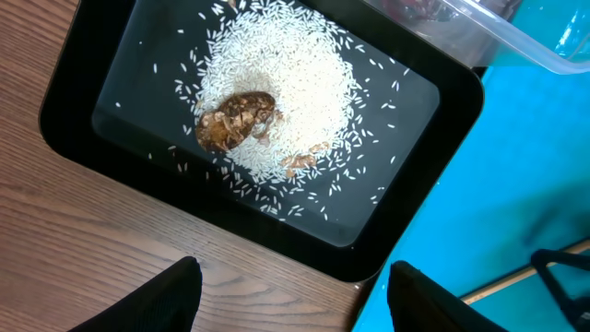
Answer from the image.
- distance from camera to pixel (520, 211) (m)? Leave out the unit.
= 0.282
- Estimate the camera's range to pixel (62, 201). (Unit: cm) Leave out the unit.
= 25.3
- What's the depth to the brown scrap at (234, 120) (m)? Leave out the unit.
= 0.221
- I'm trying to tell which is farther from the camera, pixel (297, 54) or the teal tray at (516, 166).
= teal tray at (516, 166)
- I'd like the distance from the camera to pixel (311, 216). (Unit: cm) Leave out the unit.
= 26.8
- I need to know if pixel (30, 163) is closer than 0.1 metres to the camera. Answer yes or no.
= No
